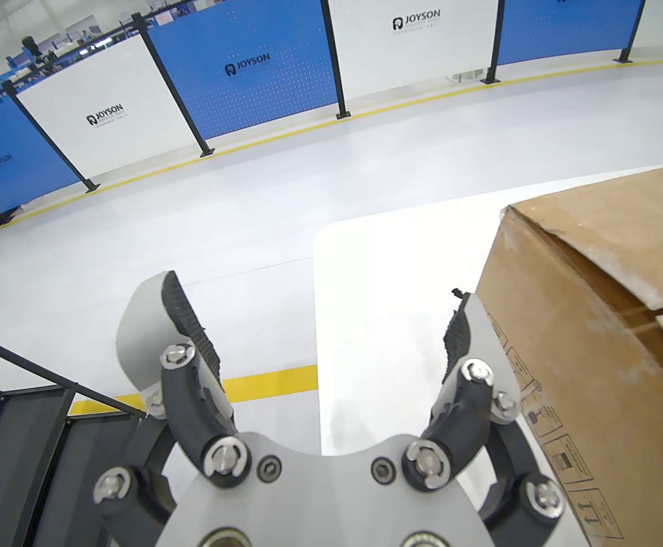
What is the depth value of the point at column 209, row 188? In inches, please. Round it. That's 89in.
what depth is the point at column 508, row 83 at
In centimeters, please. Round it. About 254cm from the camera.
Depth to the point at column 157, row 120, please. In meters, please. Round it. The camera is 2.50m from the point at column 157, row 120.
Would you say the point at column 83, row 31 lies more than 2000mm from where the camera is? yes
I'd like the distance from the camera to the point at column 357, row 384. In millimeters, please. I'd say 298mm.
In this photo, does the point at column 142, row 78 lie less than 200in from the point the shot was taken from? yes
